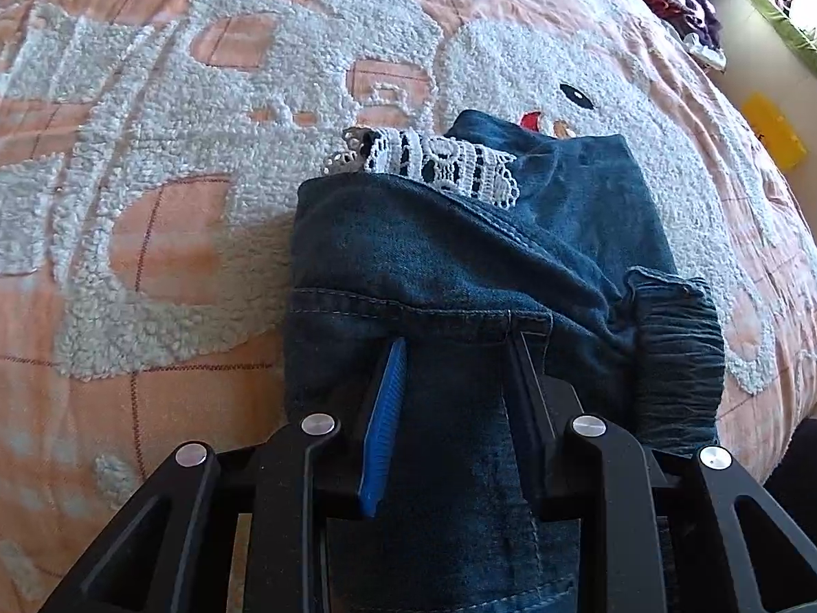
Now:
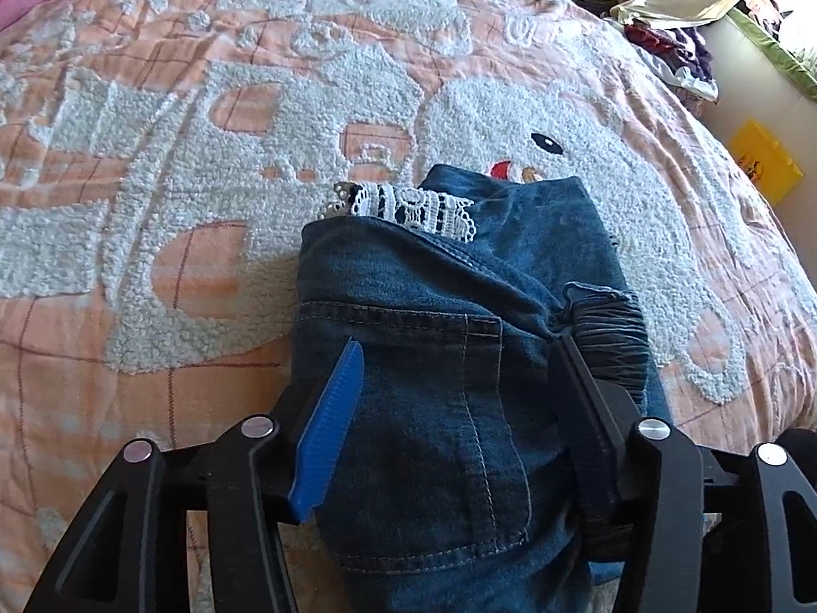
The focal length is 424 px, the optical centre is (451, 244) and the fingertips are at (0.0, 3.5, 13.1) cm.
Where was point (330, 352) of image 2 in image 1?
[339, 354]
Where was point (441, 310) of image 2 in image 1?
[478, 307]
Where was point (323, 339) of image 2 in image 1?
[330, 338]
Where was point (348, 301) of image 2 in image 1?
[360, 291]
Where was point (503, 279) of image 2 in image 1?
[556, 259]
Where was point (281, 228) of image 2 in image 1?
[273, 183]
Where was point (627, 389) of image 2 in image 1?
[696, 409]
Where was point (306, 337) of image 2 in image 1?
[308, 335]
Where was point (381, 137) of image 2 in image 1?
[395, 77]
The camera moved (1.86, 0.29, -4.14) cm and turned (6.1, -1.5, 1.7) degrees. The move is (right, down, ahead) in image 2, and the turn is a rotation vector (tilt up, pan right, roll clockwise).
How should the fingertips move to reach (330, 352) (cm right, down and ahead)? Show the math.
Same point in image 1: (339, 354)
Lens distortion: small
With the camera's turn undone = (339, 354) rotated by (-6.1, 1.5, -1.7) degrees = (351, 406)
Disparity in y = 406 - 352 = 54 px
Pixels from centre = 406 - 244 = 162 px
Depth = (focal length · move down - pixels from centre · move ahead) / disparity = (424 · 0.29 - 162 · (-4.14)) / 54 = (122.96 - (-670.68)) / 54 = 793.64 / 54 = 14.7 cm
Right of the camera ≈ -4.4 cm
Down from the camera ≈ 3.9 cm
Offset = (right, down, depth) - fingertips = (-4.4, 3.9, 14.7) - (0.0, 3.5, 13.1) = (-4.4, 0.4, 1.6) cm
Between the fingers? no
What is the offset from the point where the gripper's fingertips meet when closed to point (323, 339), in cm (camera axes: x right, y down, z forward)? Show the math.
Same point in image 1: (330, 338)
Lens distortion: small
With the camera's turn undone = (330, 338) rotated by (-6.1, 1.5, -1.7) degrees = (342, 389)
Disparity in y = 389 - 339 = 50 px
Pixels from centre = 389 - 244 = 145 px
Depth = (focal length · move down - pixels from centre · move ahead) / disparity = (424 · 0.29 - 145 · (-4.14)) / 50 = (122.96 - (-600.3)) / 50 = 723.26 / 50 = 14.5 cm
Right of the camera ≈ -4.6 cm
Down from the camera ≈ 3.4 cm
Offset = (right, down, depth) - fingertips = (-4.6, 3.4, 14.5) - (0.0, 3.5, 13.1) = (-4.6, -0.1, 1.4) cm
Between the fingers? maybe
